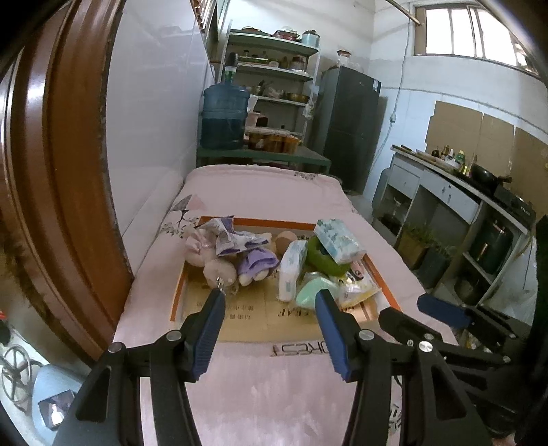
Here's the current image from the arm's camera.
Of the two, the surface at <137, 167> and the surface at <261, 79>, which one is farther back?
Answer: the surface at <261, 79>
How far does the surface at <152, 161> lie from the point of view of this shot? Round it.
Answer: 35 cm
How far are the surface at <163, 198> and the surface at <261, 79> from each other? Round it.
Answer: 220 cm
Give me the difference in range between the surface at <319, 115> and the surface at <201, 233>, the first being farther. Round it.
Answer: 179 cm
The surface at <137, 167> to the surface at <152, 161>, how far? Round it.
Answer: 8 cm
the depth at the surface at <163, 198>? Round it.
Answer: 45 cm
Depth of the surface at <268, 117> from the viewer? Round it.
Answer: 211 cm
